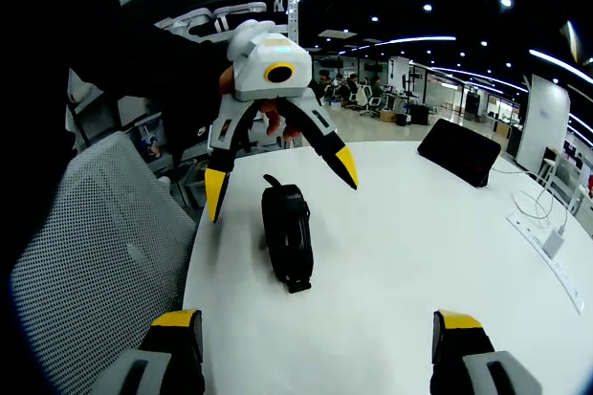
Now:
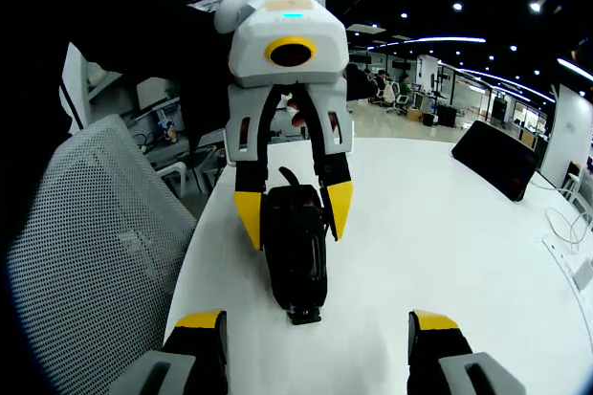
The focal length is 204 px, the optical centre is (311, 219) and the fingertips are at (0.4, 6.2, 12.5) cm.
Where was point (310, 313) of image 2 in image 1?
[302, 281]
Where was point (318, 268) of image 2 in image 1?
[305, 242]
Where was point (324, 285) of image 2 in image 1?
[310, 256]
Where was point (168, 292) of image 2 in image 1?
[171, 296]
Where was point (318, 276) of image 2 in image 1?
[305, 249]
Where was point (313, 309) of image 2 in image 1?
[304, 278]
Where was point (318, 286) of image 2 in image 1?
[306, 257]
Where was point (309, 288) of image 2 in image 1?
[299, 260]
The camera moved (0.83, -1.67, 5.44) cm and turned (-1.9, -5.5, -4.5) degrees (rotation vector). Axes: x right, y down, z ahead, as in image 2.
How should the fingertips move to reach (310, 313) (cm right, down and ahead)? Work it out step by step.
Match in image 1: (302, 281)
Lens distortion: too large to triangulate
Estimated depth ≈ 14.9 cm
Right of the camera ≈ 0.0 cm
Down from the camera ≈ 7.5 cm
Offset = (right, down, depth) - fingertips = (0.0, 7.5, 14.9) - (0.4, 6.2, 12.5) = (-0.4, 1.3, 2.4) cm
Between the fingers? no
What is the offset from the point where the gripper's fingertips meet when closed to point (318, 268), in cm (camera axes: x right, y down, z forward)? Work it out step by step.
Match in image 1: (305, 242)
Lens distortion: small
Without the rotation = (305, 242) rotated by (1.9, 5.5, 4.5) degrees = (323, 235)
Parallax in y = 235 - 268 = -33 px
Pixels from centre = 235 - 219 = 16 px
Depth = (focal length × move down - pixels from centre × move ahead) / parallax = (204 × (-1.67) - 16 × 5.44) / (-33) = (-340.68 - 87.04) / (-33) = -427.72 / (-33) = 13.0 cm
Right of the camera = (x - centre x) × depth / focal length = (318 - 311) × 13.0 / 204 = 0.4 cm
Down from the camera = (y - centre y) × depth / focal length = (268 - 219) × 13.0 / 204 = 3.1 cm
Offset = (right, down, depth) - fingertips = (0.4, 3.1, 13.0) - (0.4, 6.2, 12.5) = (0.0, -3.1, 0.5) cm
Between the fingers? no
